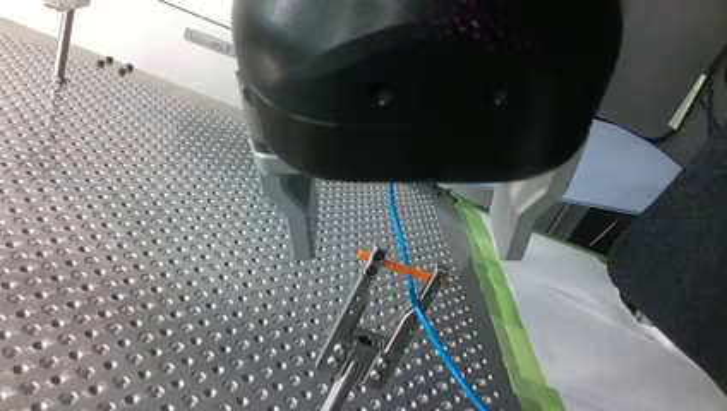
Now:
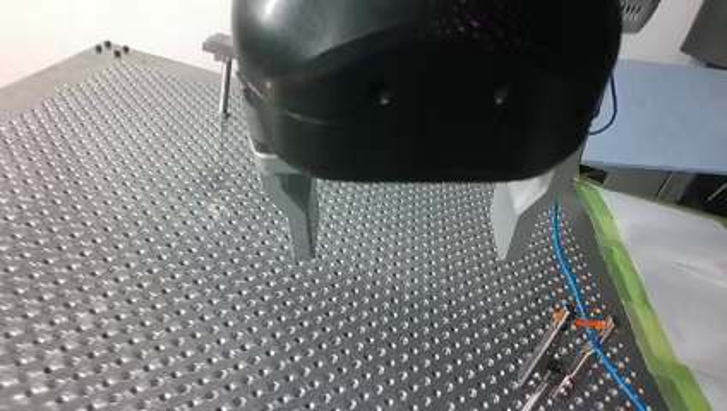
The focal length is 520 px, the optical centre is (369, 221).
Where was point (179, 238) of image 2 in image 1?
out of view
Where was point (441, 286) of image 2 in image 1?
[282, 281]
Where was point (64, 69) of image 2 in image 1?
out of view
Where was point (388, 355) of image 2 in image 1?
[184, 352]
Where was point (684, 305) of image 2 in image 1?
[558, 328]
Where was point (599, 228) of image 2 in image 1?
[475, 245]
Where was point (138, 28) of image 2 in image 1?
out of view
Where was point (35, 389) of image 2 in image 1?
out of view
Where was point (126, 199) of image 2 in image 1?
out of view
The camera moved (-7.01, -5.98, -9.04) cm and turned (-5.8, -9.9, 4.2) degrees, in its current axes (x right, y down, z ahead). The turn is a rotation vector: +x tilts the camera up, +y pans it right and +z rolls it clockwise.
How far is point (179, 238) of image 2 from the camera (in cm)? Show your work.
In image 1: out of view, so can't triangulate
Depth ~ 50.6 cm
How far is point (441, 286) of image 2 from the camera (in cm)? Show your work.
In image 1: (282, 281)
Lens distortion: small
Without the rotation = (282, 281) rotated by (5.8, 9.9, -4.2) degrees = (376, 230)
Parallax in x = 376 - 441 = -65 px
Pixels from centre = 376 - 369 = 7 px
Depth = (focal length * move right - pixels from centre * move ahead) / parallax = (520 * (-7.01) - 7 * (-9.04)) / (-65) = (-3645.2 - (-63.28)) / (-65) = -3581.92 / (-65) = 55.1 cm
